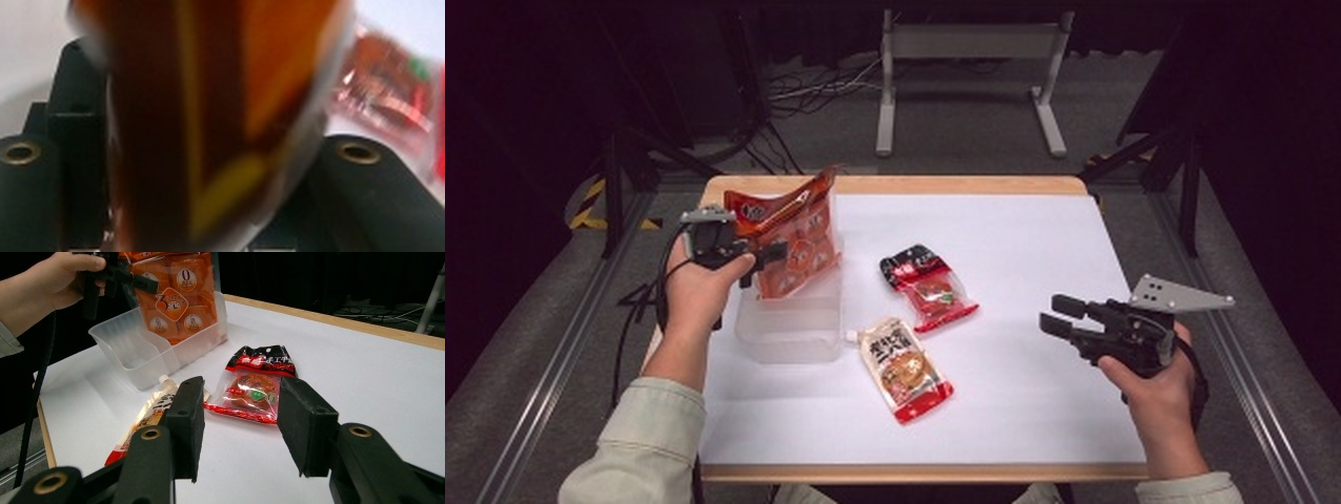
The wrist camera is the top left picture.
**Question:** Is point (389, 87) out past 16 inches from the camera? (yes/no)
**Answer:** No.

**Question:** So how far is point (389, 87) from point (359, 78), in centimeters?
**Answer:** ~1.9 centimeters

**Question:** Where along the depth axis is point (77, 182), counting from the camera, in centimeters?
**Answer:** Close to 8.1 centimeters.

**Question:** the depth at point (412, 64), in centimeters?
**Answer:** Roughly 33.8 centimeters.

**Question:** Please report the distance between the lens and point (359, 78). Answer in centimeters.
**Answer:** That's 30.6 centimeters.

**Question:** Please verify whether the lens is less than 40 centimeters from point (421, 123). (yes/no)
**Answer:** Yes.

